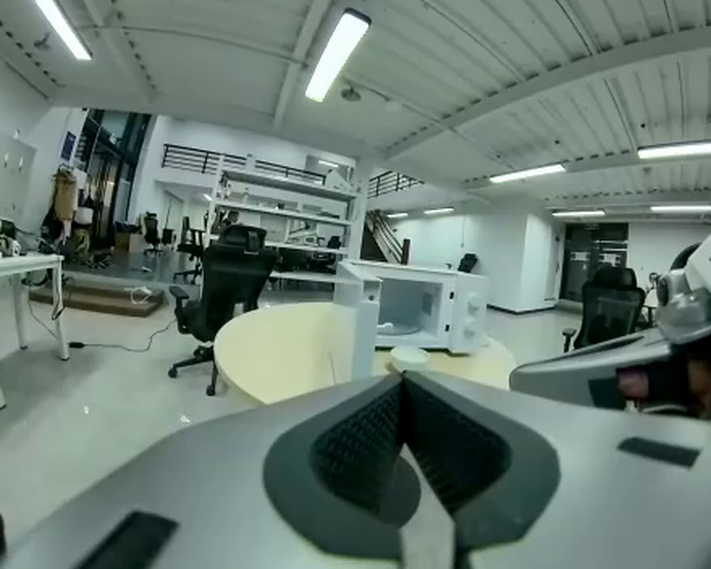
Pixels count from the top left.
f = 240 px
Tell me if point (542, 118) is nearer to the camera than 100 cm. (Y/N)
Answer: N.
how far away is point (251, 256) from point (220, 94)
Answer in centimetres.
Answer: 280.4
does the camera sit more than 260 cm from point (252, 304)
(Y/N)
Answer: N.
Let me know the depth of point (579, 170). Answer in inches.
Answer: 103.6
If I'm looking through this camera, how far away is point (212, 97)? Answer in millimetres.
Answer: 2645
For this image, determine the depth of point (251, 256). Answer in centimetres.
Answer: 150.6
